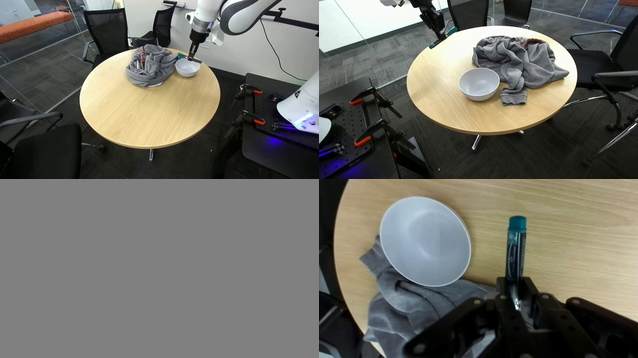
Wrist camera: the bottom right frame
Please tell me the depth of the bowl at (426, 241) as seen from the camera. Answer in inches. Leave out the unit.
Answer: 15.4
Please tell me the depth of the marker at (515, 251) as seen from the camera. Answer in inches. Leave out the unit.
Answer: 5.9
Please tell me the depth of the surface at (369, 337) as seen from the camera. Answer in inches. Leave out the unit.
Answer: 19.6
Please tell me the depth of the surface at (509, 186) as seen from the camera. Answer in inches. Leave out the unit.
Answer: 12.8
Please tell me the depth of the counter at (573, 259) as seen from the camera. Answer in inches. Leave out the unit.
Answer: 14.6
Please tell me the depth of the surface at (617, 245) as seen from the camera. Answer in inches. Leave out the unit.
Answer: 13.6
